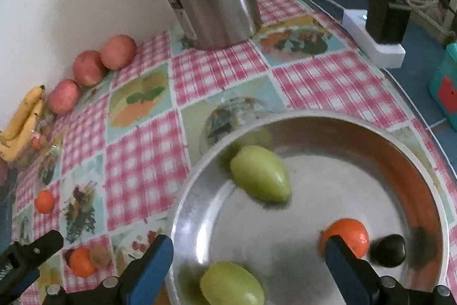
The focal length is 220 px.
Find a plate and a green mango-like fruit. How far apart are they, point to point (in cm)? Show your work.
Plate: at (347, 167), depth ≈ 17.8 cm
Green mango-like fruit: at (259, 171), depth ≈ 16.2 cm
Gap across the image ≈ 8.0 cm
Depth gap = 17.8 − 16.2 = 1.6 cm
Distance = √(gap across the image² + depth gap²) = √(8.0² + 1.6²) = 8.2 cm
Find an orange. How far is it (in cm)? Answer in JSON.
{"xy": [351, 230], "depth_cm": 13.5}
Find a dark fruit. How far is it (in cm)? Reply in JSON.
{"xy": [389, 253], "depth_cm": 13.3}
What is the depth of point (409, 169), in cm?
14.1
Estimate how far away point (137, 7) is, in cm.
27.5
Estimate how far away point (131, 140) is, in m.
0.244
